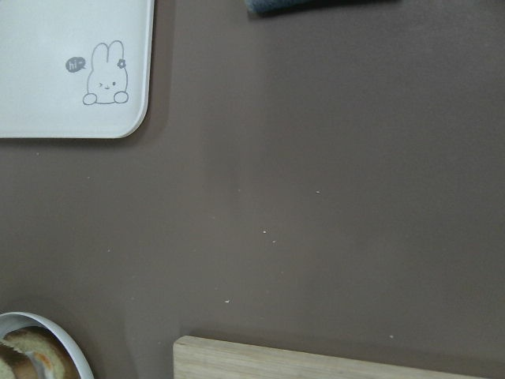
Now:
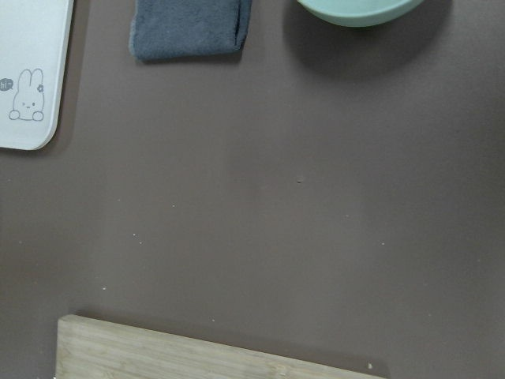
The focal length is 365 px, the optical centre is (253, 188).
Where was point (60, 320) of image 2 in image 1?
[176, 345]
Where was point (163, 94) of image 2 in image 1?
[292, 52]
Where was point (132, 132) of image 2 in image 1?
[250, 104]
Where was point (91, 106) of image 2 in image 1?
[190, 77]
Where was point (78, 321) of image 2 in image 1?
[200, 344]
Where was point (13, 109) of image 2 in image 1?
[88, 92]
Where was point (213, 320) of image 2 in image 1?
[390, 337]
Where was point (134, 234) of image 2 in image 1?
[264, 232]
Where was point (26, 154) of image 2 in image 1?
[110, 143]
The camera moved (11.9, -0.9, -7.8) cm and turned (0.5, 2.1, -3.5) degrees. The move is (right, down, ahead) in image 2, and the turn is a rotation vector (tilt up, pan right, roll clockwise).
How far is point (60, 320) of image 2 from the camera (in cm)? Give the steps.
In image 1: (176, 345)
Lens distortion: small
Corrected for the turn = (176, 345) rotated by (-0.5, -2.1, 3.5) degrees = (152, 345)
Parallax in x = 152 − 60 = 92 px
Pixels from centre = 152 − 253 = -101 px
Depth = (focal length × move right − pixels from centre × move ahead) ÷ parallax = (365 × 11.9 − (-101) × (-7.8)) ÷ 92 = (4343.5 − 787.8) ÷ 92 = 3555.7 ÷ 92 = 38.6 cm
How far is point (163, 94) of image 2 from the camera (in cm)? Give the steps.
In image 1: (292, 52)
Lens distortion: small
Corrected for the turn = (292, 52) rotated by (-0.5, -2.1, 3.5) degrees = (286, 58)
Parallax in x = 286 − 163 = 123 px
Pixels from centre = 286 − 253 = 33 px
Depth = (focal length × move right − pixels from centre × move ahead) ÷ parallax = (365 × 11.9 − 33 × (-7.8)) ÷ 123 = (4343.5 − (-257.4)) ÷ 123 = 4600.9 ÷ 123 = 37.4 cm
